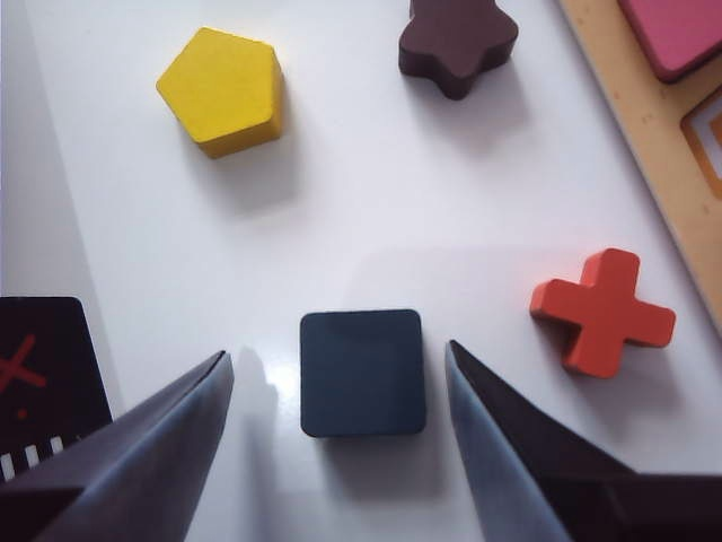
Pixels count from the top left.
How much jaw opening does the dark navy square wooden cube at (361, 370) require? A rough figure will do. 33 mm
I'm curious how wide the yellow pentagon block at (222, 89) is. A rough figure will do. 34 mm
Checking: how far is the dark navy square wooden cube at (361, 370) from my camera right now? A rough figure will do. 136 mm
